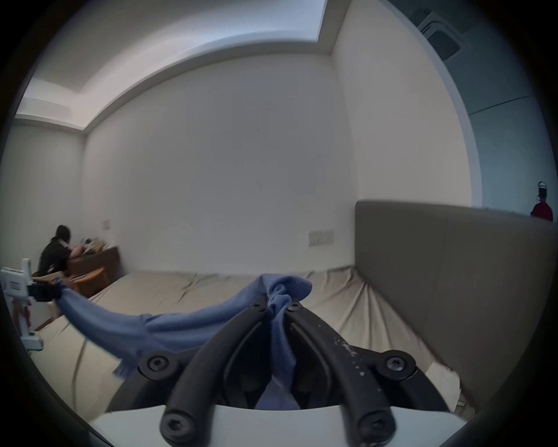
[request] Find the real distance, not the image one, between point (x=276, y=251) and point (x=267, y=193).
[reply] 40.1 centimeters.
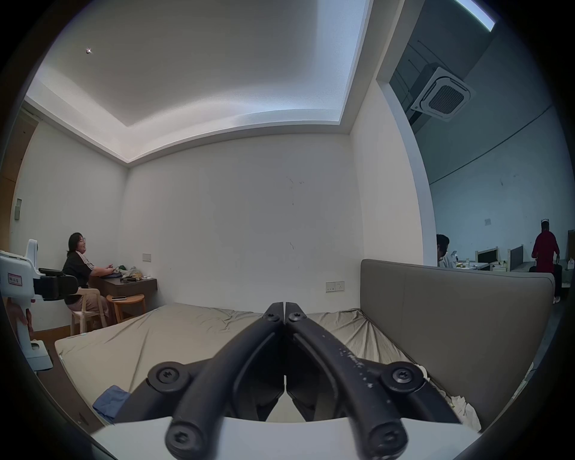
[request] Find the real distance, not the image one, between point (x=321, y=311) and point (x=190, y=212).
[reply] 168.8 centimeters.
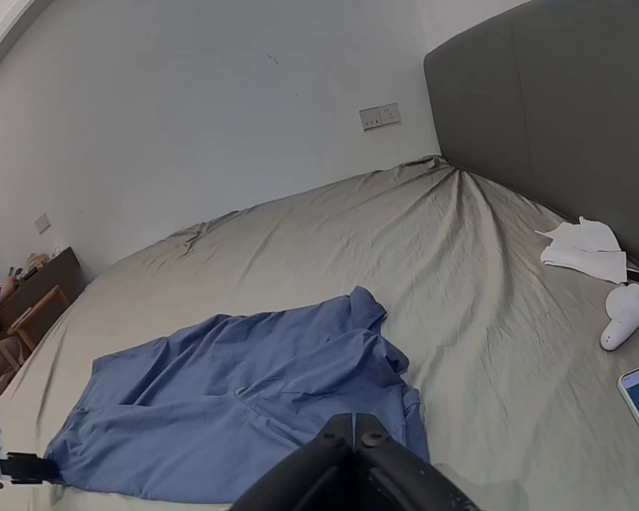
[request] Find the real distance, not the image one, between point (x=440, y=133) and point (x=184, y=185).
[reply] 124.0 centimeters.
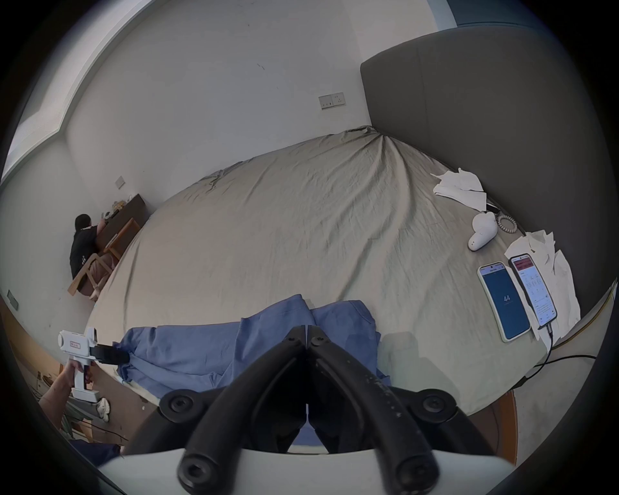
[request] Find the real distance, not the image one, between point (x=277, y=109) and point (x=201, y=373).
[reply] 142.9 centimeters.
